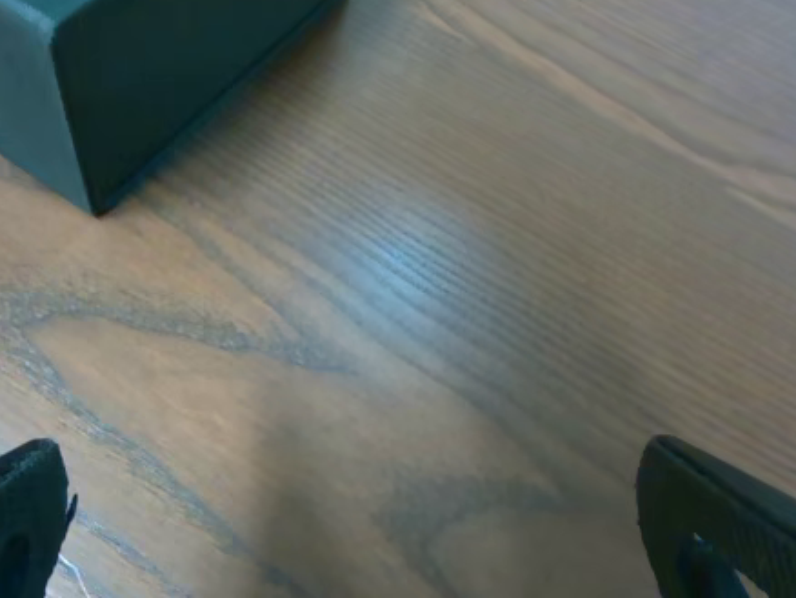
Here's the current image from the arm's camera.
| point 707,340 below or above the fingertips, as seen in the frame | above |
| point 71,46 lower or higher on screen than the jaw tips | higher |
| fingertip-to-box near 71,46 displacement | 0.07 m to the left, 0.06 m up, 0.08 m forward |
